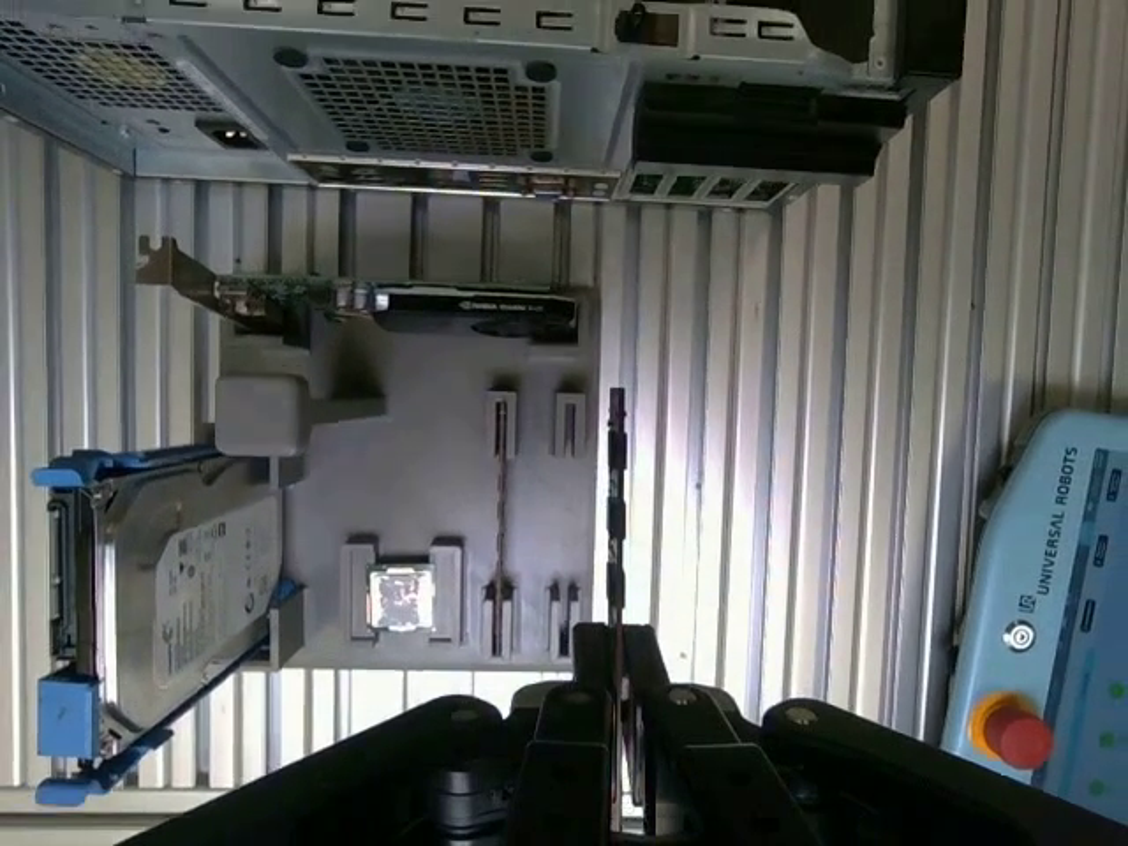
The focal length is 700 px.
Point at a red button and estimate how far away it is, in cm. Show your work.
Position in the image: (1016, 735)
Opposite edges: (999, 756), (1038, 717)
Size in the image = √((1038 - 999)² + (756 - 717)²) = 55 px
Physical size ≈ 2.8 cm
Distance from the camera = focal length · physical size / size in the image = 700 · 2.8 / 55 = 35.6 cm
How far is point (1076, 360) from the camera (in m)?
0.400
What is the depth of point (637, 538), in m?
0.393
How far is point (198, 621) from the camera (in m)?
0.292
